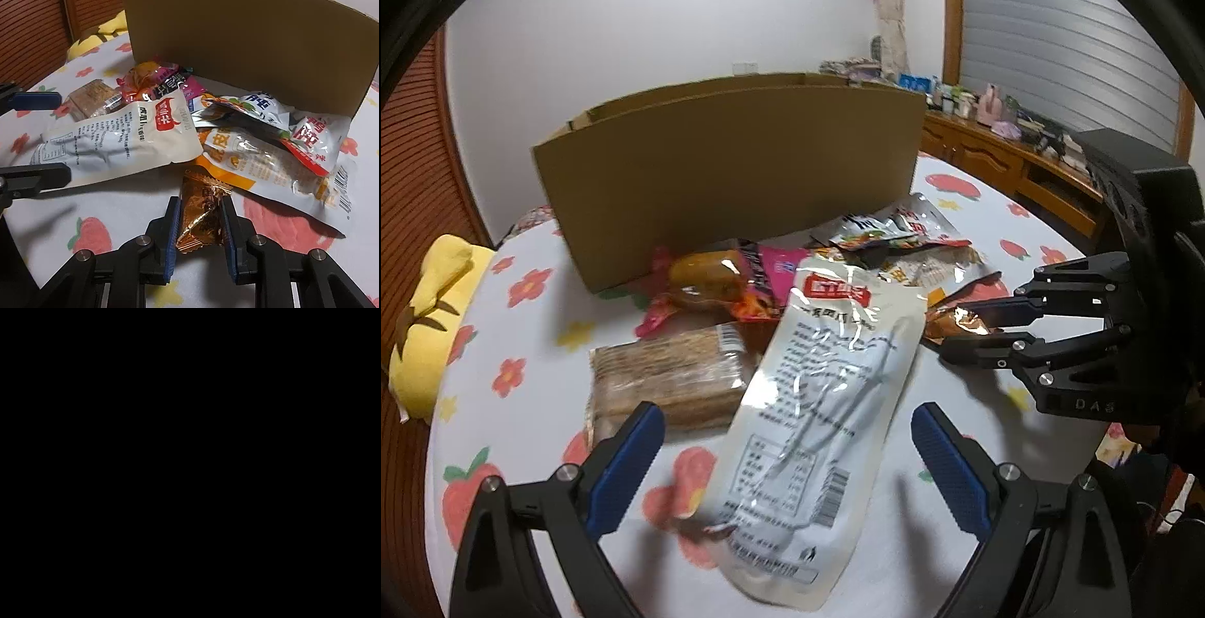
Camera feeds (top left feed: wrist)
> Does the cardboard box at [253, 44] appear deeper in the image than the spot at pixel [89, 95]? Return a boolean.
false
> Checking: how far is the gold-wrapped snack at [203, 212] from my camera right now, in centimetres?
Looks like 10.7 centimetres.
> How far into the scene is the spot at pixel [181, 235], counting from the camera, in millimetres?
99 millimetres, roughly.
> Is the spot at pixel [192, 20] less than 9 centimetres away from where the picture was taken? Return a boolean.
false
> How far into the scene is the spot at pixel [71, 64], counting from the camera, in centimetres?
About 31.9 centimetres from the camera.
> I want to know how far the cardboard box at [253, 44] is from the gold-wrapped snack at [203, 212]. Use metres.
0.159 metres
